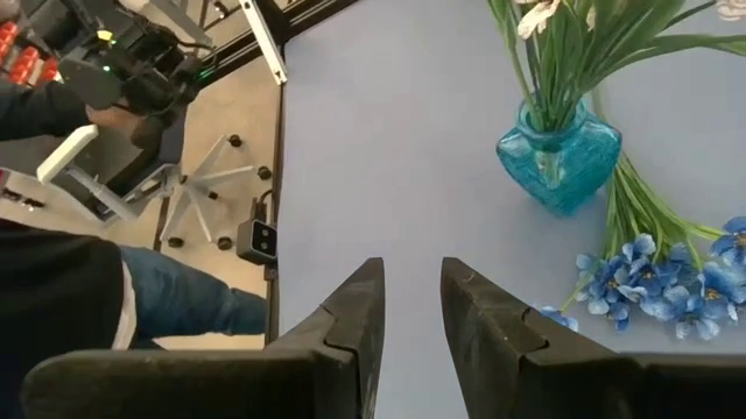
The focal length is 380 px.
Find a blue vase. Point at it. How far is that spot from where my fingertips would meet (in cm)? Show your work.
Where the fingertips would meet: pixel (414, 276), depth ≈ 10.9 cm
Blue vase: pixel (561, 163), depth ≈ 27.8 cm
Forward = object depth − fingertip depth = 27.8 − 10.9 = 16.9 cm
Right of the fingertips ≈ 12.6 cm
Down from the fingertips ≈ -5.5 cm
Total distance = √(forward² + right² + down²) = √(16.9² + 12.6² + (-5.5)²) = 21.8 cm
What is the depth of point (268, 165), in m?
1.939
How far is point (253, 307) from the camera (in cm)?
108.9
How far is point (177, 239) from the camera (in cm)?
202.9
